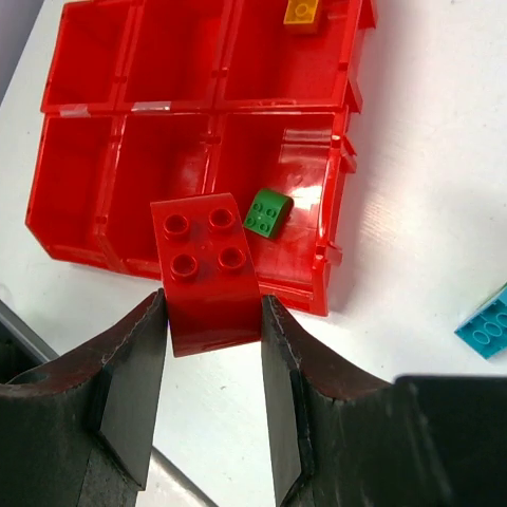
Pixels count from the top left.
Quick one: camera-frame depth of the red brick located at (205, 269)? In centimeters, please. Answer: 14.7 cm
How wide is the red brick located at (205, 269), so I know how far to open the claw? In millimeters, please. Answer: 32 mm
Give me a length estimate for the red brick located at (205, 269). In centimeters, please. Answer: 5.7 cm
